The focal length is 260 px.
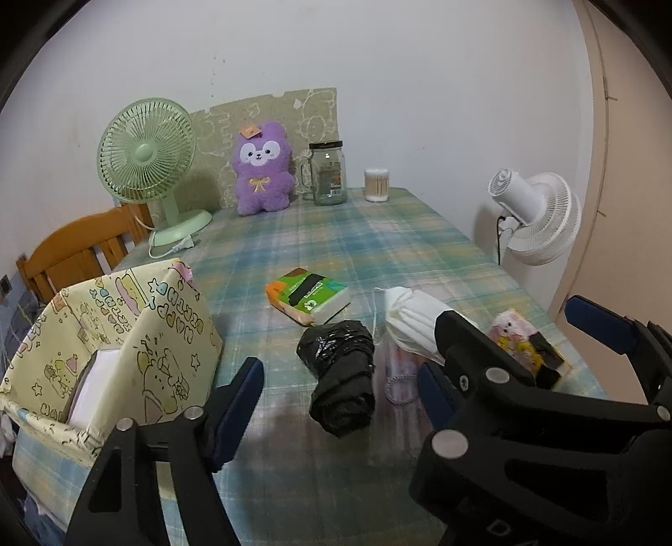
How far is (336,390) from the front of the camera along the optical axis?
0.438 ft

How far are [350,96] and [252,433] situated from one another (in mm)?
672

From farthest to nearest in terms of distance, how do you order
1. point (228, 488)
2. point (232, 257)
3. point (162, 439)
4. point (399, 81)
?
point (399, 81) > point (232, 257) > point (228, 488) > point (162, 439)

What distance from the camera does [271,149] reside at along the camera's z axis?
48.7cm

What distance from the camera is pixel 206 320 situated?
196mm

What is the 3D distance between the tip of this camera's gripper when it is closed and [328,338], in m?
0.053

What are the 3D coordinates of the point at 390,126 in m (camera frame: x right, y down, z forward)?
(0.130, -0.425, 0.547)

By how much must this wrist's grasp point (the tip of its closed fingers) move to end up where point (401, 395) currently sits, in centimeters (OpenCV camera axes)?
(3.9, 2.7, 1.7)

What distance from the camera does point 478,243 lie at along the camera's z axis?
30.85 inches

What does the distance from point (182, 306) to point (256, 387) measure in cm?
10.0

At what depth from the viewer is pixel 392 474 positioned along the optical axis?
0.429 ft

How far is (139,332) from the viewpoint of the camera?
0.359 feet

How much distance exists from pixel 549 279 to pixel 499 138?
74.9cm

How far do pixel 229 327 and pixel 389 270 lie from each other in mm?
197

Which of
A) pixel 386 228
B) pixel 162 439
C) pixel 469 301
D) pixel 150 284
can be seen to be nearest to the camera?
pixel 162 439

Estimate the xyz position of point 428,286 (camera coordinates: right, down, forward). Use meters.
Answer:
(0.101, -0.008, 0.281)

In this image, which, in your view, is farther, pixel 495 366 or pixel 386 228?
pixel 386 228

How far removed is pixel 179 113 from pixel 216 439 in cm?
53.7

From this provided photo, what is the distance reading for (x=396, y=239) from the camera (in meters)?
0.381

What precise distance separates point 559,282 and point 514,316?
1227mm

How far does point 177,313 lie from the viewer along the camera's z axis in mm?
151

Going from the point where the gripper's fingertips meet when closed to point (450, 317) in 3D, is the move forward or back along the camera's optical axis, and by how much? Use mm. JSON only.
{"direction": "back", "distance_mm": 39}

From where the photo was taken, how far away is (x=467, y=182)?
65.3cm

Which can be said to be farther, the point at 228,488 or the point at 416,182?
the point at 416,182

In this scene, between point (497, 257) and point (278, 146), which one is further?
point (497, 257)

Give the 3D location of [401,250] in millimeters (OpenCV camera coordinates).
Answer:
(88, -61, 353)

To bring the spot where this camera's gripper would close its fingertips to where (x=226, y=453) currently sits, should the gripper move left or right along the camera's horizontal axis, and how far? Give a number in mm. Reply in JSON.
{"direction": "left", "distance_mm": 35}
